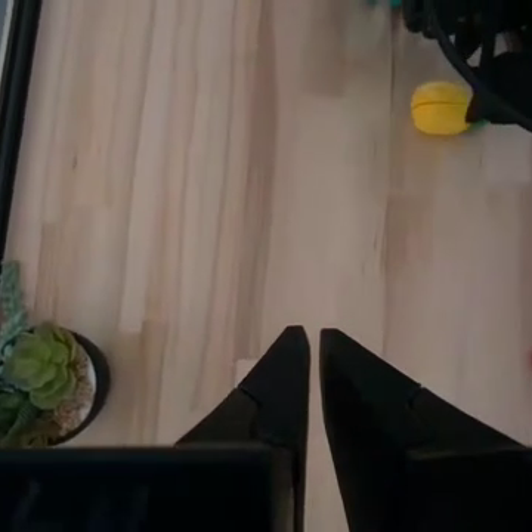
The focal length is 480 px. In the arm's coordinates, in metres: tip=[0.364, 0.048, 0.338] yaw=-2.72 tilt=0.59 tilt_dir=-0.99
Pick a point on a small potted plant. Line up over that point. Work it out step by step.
Small potted plant: at (27, 398)
Where the gripper would land: (321, 375)
Gap right in the image ≈ -0.240 m
Gap up in the image ≈ -0.019 m
Image right, in the arm's axes = (cos(yaw), sin(yaw)) = (cos(-2.72), sin(-2.72)) = (-0.912, -0.409)
Image up, in the arm's axes = (-sin(yaw), cos(yaw)) = (0.409, -0.912)
Move = gap right × image right + gap up × image up = -0.240 × (-0.912, -0.409) + (-0.019) × (0.409, -0.912) = (0.211, 0.115) m
Target = tip + move = (0.364, 0.048) + (0.211, 0.115) = (0.575, 0.163) m
Length of the move = √(0.211² + 0.115²) = 0.240 m
Lined up before moving (within 0.02 m)? 0.240 ≥ 0.02, so no
